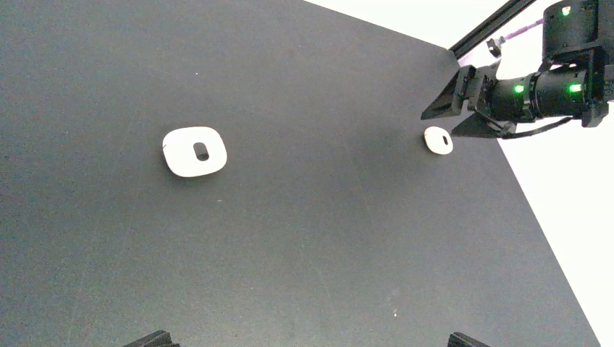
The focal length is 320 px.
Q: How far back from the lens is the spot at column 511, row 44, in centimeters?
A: 72 cm.
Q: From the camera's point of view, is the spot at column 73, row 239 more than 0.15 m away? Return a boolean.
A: True
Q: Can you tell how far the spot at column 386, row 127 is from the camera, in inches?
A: 19 in.
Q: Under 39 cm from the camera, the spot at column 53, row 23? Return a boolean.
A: True
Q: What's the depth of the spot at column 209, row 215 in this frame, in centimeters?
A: 28 cm.
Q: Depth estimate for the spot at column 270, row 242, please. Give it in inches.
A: 12 in.
